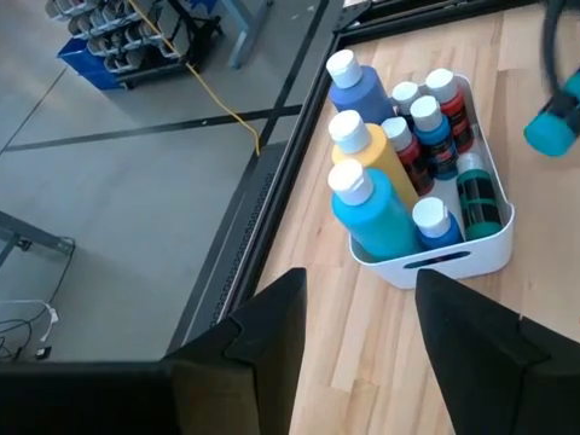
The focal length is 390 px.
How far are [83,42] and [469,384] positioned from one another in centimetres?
385.6

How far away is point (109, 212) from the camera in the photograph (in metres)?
2.52

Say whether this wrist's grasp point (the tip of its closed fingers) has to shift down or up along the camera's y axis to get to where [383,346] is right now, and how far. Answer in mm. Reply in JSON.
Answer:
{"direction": "down", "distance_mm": 103}

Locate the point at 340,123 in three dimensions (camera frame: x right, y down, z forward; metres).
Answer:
(0.039, -0.073, 0.303)

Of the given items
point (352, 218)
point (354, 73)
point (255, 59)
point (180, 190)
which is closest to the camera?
point (352, 218)

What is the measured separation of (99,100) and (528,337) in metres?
4.07

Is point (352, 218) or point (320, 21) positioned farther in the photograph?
point (320, 21)

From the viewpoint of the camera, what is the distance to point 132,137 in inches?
114.71

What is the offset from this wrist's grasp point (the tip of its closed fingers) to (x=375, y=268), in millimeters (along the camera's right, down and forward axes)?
(52, 24, 220)

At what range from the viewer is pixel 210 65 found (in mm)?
2875

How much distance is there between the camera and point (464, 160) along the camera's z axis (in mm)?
384

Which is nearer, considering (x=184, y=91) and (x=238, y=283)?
(x=238, y=283)

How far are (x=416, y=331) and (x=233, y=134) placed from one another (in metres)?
2.05

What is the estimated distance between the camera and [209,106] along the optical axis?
101.18 inches

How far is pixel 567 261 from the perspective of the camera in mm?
315

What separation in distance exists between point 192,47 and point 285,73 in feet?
3.02

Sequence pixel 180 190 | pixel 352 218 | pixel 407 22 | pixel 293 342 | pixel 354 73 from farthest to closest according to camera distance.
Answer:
pixel 180 190 → pixel 407 22 → pixel 354 73 → pixel 352 218 → pixel 293 342

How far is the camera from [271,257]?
1.632 ft

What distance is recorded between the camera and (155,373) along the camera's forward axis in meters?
0.04

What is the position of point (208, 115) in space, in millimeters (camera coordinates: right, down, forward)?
(-506, -641, 2524)

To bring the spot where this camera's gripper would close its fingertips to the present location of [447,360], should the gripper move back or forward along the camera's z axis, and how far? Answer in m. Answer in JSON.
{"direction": "back", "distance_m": 0.027}

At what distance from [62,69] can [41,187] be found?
6.201 ft

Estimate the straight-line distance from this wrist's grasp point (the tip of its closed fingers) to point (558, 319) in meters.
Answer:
0.28

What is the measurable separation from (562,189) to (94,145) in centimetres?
335.4

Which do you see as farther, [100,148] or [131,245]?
[100,148]

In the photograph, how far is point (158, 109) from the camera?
292.1cm

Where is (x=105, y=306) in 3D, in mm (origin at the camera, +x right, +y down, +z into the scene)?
(-922, 448, 2056)
